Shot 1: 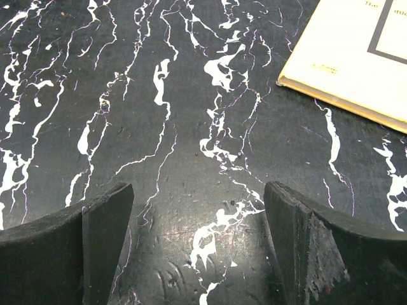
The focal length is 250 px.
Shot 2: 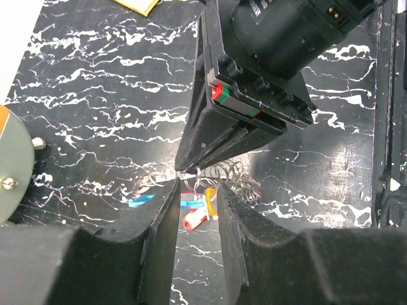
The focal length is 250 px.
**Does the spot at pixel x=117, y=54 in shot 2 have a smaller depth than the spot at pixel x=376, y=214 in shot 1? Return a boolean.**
false

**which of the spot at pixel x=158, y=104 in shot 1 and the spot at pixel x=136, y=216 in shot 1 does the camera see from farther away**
the spot at pixel x=158, y=104 in shot 1

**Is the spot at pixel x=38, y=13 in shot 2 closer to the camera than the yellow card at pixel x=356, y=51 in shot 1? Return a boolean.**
false

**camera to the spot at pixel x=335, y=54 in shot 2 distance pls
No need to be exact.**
36 centimeters

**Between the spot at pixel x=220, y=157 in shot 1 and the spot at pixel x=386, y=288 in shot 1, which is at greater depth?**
the spot at pixel x=220, y=157 in shot 1

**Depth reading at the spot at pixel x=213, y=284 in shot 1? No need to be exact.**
16 centimeters

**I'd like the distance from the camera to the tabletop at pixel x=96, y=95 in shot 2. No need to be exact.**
47 centimeters

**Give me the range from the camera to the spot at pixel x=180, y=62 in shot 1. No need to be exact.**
23 centimeters

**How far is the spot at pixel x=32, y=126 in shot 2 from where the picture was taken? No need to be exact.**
49 centimeters

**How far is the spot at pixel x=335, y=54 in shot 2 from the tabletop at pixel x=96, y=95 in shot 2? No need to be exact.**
41 centimeters

